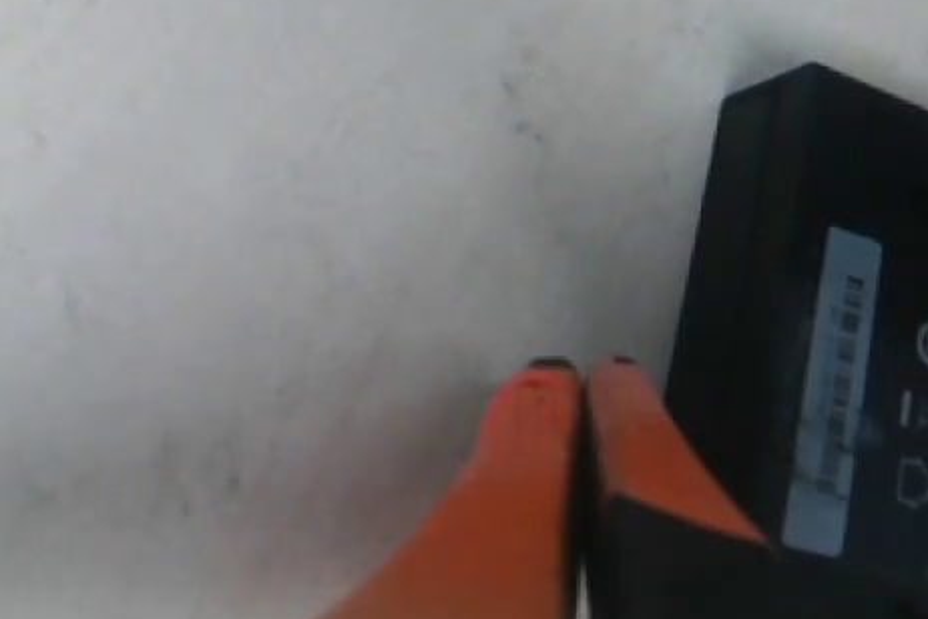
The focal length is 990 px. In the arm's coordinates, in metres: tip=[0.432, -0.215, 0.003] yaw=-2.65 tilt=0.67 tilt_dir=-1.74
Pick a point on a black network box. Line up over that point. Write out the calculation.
Black network box: at (868, 386)
Spot straight below the gripper: (542, 420)
Offset right in the picture: about 0.035 m
Offset up in the picture: about 0.005 m
Picture right, in the arm's axes = (cos(yaw), sin(yaw)) = (cos(-2.65), sin(-2.65)) = (-0.882, -0.472)
Picture up, in the arm's axes = (-sin(yaw), cos(yaw)) = (0.472, -0.882)
Move = offset right * picture right + offset up * picture up = 0.035 * (-0.882, -0.472) + 0.005 * (0.472, -0.882) = (-0.029, -0.021) m
New position = tip + move = (0.432, -0.215) + (-0.029, -0.021) = (0.403, -0.236) m
Length of the move = sqrt((-0.029)^2 + (-0.021)^2) = 0.036 m
Already lined up (within 0.02 m)? 0.036 >= 0.02, so no
